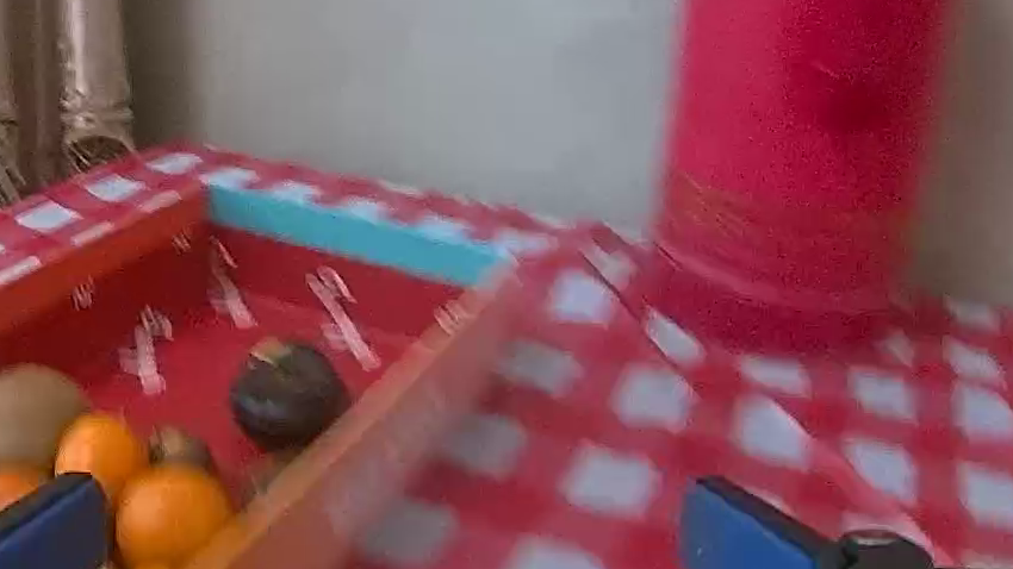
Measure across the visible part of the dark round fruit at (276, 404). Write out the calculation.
Actual span ≈ 4.3 cm
Edge pixels: (245, 436), (326, 355)
Span in the image = √((326 - 245)² + (436 - 355)²) = 115 px
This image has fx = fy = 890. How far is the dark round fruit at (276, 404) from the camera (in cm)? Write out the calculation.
Depth = focal length · actual span / span in the image = 890 · 4.3 / 115 = 33.3 cm
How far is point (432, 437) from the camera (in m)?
0.326
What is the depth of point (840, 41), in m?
0.334
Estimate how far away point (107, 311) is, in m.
0.387
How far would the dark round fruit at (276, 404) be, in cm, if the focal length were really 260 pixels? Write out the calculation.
Depth = focal length · actual span / span in the image = 260 · 4.3 / 115 = 9.7 cm
